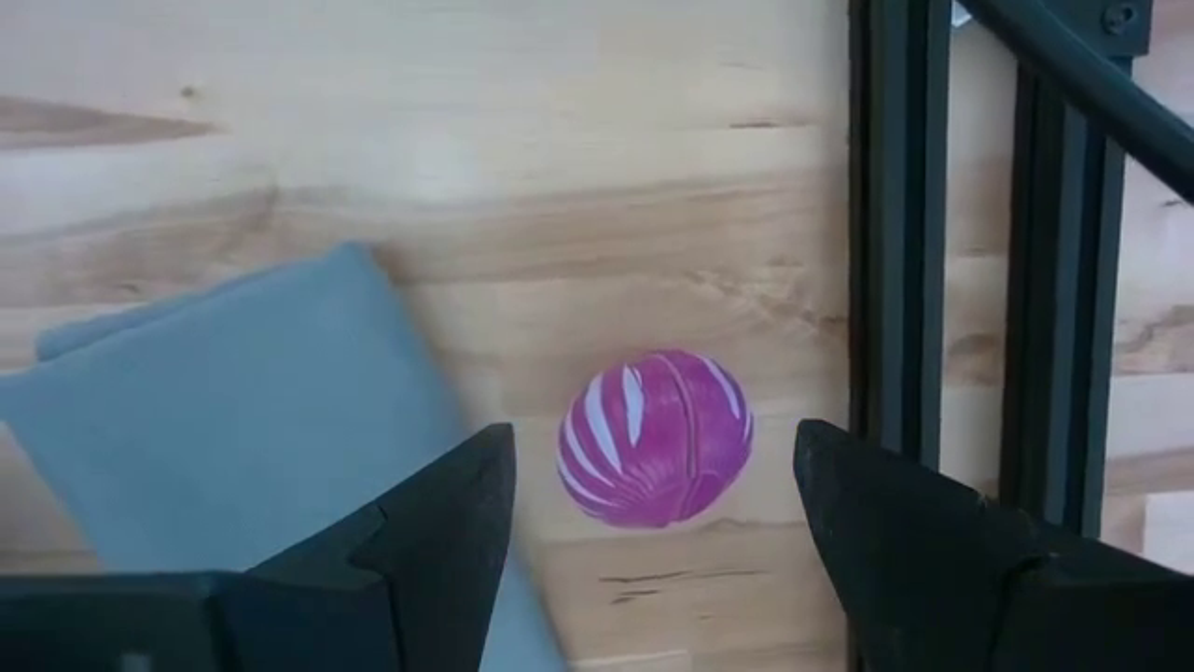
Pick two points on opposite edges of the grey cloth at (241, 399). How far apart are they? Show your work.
True span ≈ 10.0 cm
Edges: (60, 497), (405, 312)
Span in the image = sqrt((405 - 60)^2 + (497 - 312)^2) = 391 px
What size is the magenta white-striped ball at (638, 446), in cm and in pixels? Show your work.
True span ≈ 5.2 cm
Edges: (561, 474), (747, 408)
Span in the image = sqrt((747 - 561)^2 + (474 - 408)^2) = 197 px
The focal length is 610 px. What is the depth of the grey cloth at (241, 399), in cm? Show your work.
Distance = focal length * true span / span in the image = 610 * 10.0 / 391 = 15.6 cm
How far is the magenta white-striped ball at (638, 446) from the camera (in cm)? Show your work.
Distance = focal length * true span / span in the image = 610 * 5.2 / 197 = 16.1 cm
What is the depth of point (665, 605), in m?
0.21
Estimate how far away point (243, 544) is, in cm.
16.9
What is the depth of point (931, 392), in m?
0.18
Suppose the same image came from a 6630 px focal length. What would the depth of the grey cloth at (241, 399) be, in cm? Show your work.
Distance = focal length * true span / span in the image = 6630 * 10.0 / 391 = 169.6 cm
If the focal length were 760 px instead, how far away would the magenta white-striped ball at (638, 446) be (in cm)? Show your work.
Distance = focal length * true span / span in the image = 760 * 5.2 / 197 = 20.1 cm
